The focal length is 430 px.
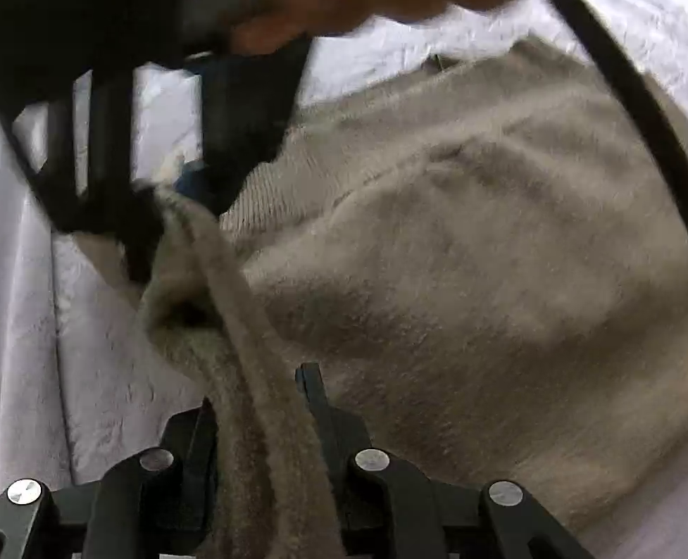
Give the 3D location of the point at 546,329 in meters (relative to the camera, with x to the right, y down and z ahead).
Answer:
(0.082, 0.020, 0.160)

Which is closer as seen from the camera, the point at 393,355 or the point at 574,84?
the point at 393,355

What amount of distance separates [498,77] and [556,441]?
221mm

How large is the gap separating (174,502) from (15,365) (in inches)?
6.33

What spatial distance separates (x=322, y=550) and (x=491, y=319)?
0.12 m

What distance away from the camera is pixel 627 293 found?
16.3 cm

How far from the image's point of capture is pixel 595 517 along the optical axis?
0.12 meters

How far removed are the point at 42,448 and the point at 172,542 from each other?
0.13 m

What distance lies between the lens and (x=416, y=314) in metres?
0.17

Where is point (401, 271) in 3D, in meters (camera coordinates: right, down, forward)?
(0.024, -0.003, 0.180)

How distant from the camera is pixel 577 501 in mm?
122

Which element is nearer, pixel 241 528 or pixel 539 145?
pixel 241 528

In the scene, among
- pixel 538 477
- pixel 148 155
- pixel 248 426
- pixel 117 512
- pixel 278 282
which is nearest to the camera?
pixel 117 512

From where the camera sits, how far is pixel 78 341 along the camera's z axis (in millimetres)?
174

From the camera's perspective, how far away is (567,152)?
0.694 feet

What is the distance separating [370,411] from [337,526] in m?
0.08

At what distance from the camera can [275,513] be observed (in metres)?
0.07

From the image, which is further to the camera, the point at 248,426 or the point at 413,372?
the point at 413,372

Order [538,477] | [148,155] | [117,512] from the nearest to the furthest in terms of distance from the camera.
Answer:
[117,512]
[538,477]
[148,155]

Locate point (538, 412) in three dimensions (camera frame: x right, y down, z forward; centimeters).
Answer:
(7.4, 4.9, 14.5)

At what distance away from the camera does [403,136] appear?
22.9cm

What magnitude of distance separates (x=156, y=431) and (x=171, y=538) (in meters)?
0.10

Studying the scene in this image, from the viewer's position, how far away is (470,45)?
280mm
